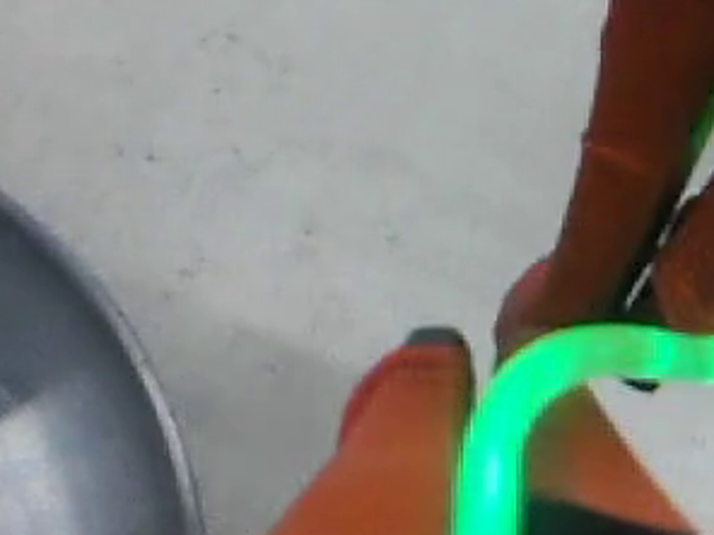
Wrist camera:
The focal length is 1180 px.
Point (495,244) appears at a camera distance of 0.299 m.
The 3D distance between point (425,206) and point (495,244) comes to 0.020 m.
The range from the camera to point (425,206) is 0.301 m.
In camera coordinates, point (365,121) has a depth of 0.308 m.
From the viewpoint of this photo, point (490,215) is 0.302 m away.
